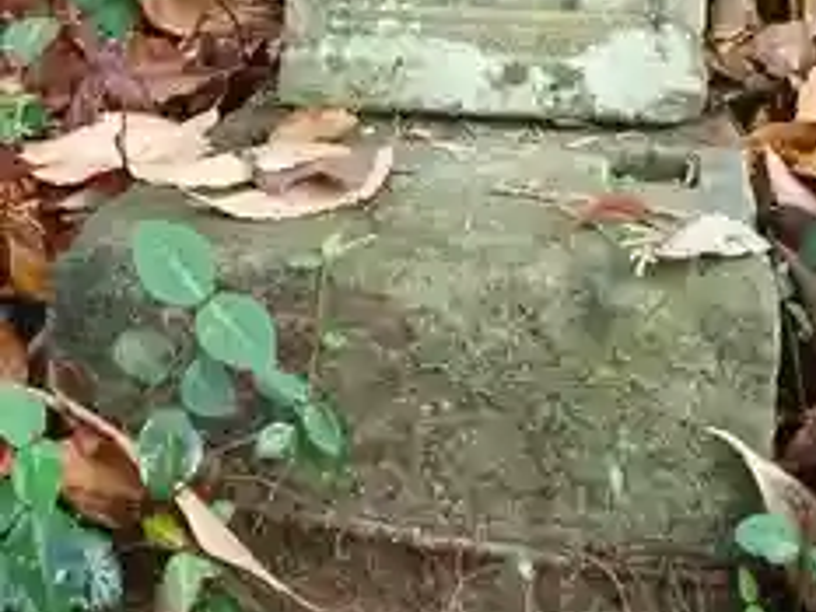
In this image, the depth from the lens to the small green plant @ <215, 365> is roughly 4.4 feet.
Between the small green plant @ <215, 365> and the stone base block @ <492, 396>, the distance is 0.5 feet.
